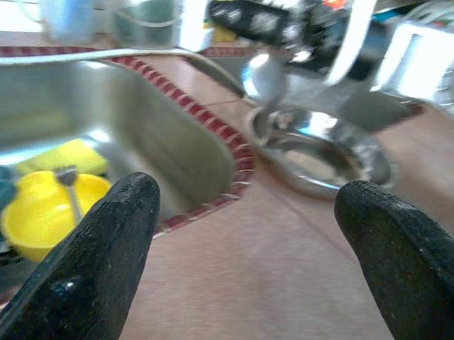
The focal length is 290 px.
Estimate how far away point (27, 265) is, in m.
0.303
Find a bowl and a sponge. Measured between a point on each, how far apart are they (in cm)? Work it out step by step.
Bowl: at (317, 150), depth ~ 31.1 cm
Sponge: at (74, 152), depth ~ 41.6 cm
Difference across the image ~ 32.2 cm
Depth difference = 41.6 - 31.1 = 10.5 cm
Distance = sqrt(difference across the image**2 + depth difference**2) = sqrt(32.2**2 + 10.5**2) = 33.9 cm
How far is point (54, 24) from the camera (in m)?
0.380
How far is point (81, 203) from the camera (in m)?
0.323
